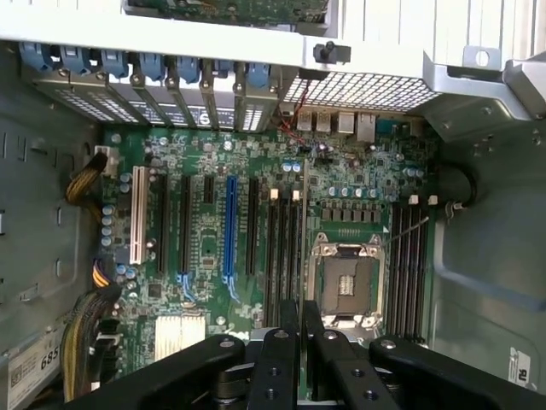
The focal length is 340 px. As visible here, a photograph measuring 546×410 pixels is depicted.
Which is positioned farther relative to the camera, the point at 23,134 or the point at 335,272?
the point at 335,272

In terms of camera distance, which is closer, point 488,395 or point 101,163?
point 488,395

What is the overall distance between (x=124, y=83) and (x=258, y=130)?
0.422 ft

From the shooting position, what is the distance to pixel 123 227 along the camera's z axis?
30.4 centimetres

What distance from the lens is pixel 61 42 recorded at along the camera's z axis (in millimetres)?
154

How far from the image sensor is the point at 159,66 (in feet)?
0.611

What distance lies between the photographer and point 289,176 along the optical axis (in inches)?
12.68

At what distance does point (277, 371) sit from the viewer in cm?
8.5

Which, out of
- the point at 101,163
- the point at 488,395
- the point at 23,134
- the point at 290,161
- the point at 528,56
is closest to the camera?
the point at 488,395

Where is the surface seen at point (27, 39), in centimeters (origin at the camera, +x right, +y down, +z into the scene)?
(-11.2, -7.8, 15.2)

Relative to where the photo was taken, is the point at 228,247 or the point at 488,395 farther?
the point at 228,247

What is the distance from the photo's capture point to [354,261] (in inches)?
13.00

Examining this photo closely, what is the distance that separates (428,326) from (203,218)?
251 mm

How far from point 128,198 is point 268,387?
0.263 m

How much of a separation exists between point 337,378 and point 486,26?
43.8cm

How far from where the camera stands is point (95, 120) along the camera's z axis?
28.8cm

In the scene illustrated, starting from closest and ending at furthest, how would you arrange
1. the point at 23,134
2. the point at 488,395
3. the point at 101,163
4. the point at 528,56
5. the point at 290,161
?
the point at 488,395, the point at 23,134, the point at 101,163, the point at 290,161, the point at 528,56

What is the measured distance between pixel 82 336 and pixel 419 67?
26.6 cm

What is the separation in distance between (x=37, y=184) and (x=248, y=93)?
0.149 metres

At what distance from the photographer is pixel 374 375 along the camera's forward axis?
0.082 metres

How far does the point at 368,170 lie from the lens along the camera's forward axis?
33.2cm

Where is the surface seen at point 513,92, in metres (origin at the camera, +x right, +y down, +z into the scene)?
(0.146, -0.071, 0.202)

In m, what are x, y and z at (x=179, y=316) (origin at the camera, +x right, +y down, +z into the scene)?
(-0.087, 0.100, 0.313)
